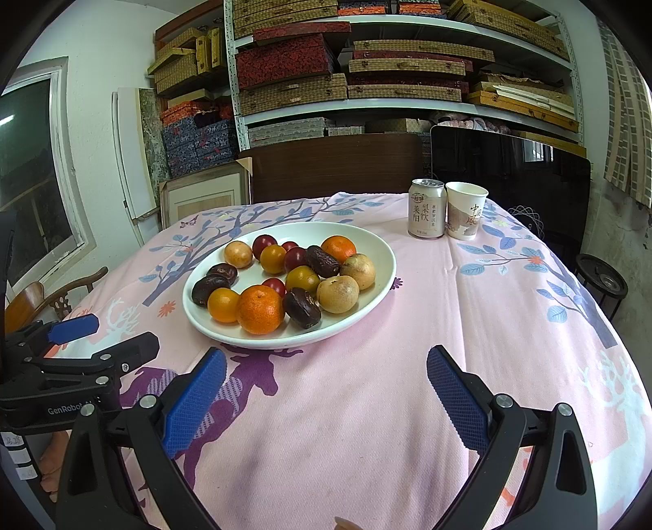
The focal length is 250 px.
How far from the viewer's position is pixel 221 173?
114.4 cm

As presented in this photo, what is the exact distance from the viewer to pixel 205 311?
261 millimetres

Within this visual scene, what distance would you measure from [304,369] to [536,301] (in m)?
0.261

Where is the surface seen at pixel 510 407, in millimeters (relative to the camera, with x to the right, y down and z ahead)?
(54, 38, 52)

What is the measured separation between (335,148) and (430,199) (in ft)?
2.782

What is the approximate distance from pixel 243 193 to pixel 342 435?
3.977ft

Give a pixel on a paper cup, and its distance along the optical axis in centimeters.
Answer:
(465,210), 33.6 centimeters

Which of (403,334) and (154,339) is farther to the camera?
(403,334)

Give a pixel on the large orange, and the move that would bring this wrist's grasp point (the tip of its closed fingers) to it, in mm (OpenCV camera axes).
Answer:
(261,309), offset (-59, -10, 85)

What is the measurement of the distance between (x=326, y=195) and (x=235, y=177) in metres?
0.475

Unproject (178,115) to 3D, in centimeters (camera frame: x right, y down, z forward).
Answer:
(-92.1, -100.4, 110.7)

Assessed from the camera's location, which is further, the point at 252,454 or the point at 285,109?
the point at 285,109

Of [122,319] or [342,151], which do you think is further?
[342,151]

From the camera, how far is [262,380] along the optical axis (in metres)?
0.198

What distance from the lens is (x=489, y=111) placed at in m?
0.808

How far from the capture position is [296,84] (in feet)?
2.930

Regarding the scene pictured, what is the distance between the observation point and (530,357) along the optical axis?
0.163m

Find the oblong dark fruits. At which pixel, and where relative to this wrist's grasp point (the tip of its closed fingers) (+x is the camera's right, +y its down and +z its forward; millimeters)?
(302,307), offset (-23, -12, 88)

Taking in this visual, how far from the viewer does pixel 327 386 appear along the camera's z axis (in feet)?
0.623

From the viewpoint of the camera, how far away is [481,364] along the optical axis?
178 millimetres

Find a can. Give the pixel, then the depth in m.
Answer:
[426,208], 0.359 m
